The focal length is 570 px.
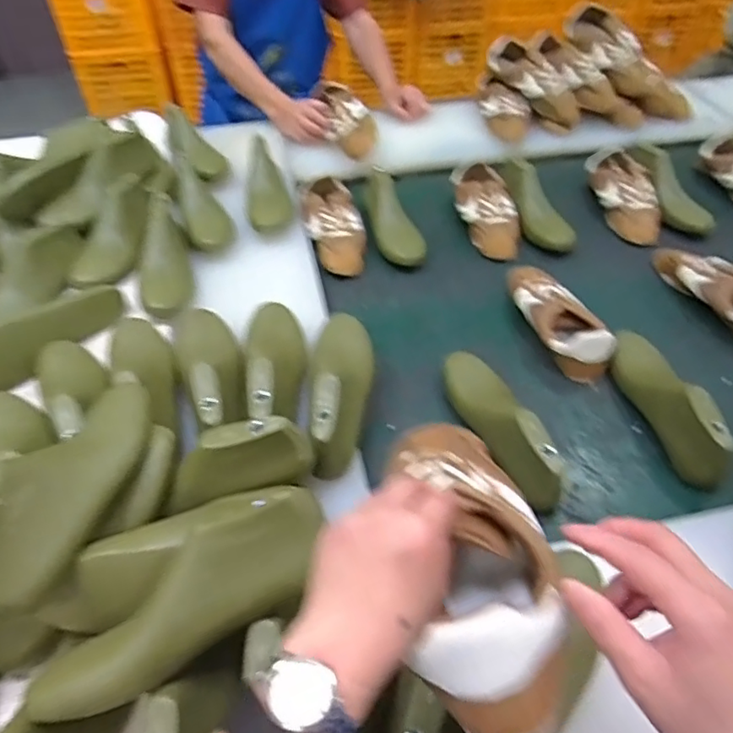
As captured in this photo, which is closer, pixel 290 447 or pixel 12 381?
pixel 290 447

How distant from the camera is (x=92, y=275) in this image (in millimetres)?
881

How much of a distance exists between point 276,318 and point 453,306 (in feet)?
0.981

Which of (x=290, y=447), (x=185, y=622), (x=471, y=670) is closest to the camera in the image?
(x=471, y=670)

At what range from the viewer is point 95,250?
0.896m

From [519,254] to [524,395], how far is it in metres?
0.347

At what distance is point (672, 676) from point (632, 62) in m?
1.306

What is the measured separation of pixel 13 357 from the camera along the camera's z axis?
740mm

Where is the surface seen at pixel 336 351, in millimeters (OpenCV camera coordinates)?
(-39, -19, 733)

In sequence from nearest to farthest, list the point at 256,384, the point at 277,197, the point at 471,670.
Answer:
the point at 471,670 < the point at 256,384 < the point at 277,197

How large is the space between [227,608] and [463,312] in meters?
0.602

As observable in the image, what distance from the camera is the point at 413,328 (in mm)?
907

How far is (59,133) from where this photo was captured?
38.43 inches

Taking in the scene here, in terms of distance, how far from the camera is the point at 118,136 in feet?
3.315

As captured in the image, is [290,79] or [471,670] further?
[290,79]

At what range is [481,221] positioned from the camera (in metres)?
1.035

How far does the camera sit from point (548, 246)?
3.332 ft

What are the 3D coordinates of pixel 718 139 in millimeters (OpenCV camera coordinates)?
(757, -488, 1224)

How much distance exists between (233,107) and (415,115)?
1.593 feet

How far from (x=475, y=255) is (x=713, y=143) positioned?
2.139ft

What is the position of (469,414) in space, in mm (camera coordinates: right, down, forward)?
(132, 62, 734)

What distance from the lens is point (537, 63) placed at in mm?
1206

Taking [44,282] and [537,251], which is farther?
[537,251]
